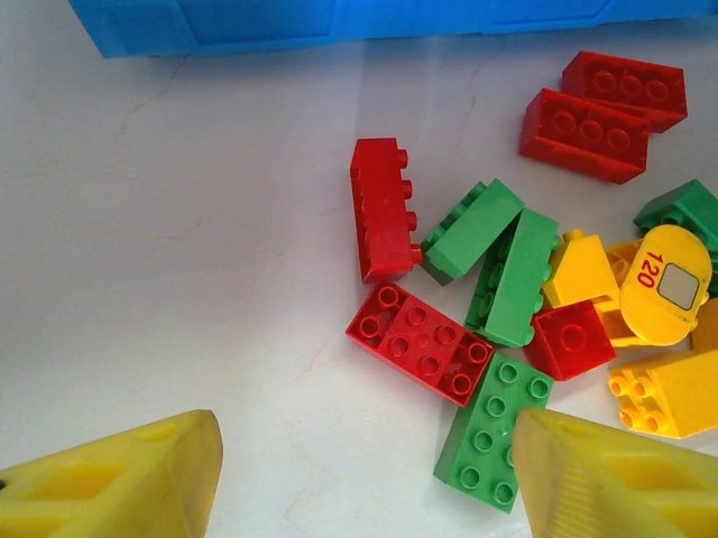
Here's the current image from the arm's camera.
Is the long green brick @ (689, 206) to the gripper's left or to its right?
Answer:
right
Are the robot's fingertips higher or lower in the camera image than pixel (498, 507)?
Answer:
higher
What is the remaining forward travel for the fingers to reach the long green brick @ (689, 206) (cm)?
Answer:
14.6
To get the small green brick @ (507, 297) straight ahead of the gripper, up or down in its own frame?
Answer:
down
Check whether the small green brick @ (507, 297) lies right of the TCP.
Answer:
yes
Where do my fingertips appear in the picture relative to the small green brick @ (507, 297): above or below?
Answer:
below
